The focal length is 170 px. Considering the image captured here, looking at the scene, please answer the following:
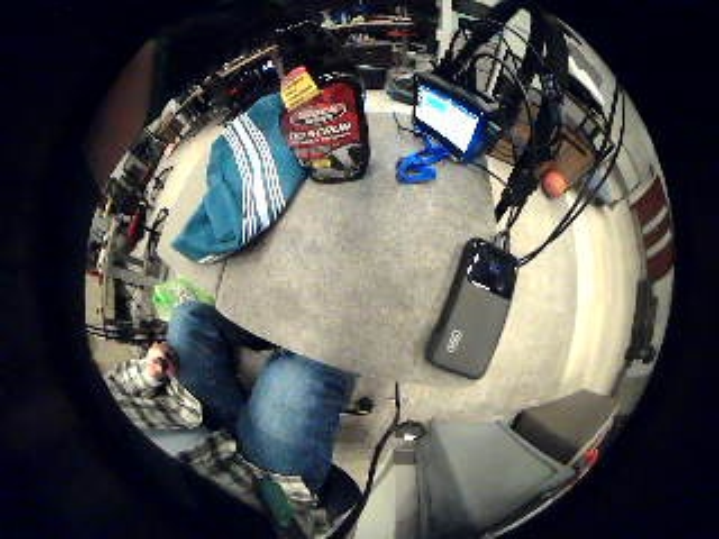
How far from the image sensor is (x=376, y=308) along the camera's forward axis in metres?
0.198

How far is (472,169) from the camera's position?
219 millimetres

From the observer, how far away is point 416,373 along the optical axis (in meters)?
0.177

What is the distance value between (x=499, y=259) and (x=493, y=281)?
0.094ft

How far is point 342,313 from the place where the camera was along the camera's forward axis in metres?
0.201

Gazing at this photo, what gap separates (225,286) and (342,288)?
0.205m

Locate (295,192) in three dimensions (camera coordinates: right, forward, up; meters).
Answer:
(-0.110, 0.246, 0.107)

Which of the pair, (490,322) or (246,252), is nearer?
(490,322)

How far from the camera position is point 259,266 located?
225 millimetres

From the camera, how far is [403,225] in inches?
8.59

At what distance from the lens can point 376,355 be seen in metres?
0.187

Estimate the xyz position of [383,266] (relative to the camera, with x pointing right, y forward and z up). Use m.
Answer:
(0.023, 0.209, -0.008)

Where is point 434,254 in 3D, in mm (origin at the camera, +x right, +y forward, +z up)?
(89, 205, 6)

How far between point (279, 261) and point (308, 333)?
10.6 centimetres

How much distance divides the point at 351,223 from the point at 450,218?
13.5 cm

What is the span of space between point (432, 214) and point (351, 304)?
159 millimetres

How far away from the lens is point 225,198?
0.196 m

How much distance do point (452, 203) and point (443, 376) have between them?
0.231 meters

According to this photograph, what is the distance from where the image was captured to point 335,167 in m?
0.216

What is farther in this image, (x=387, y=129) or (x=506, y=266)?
(x=387, y=129)

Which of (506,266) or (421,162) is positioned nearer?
(506,266)
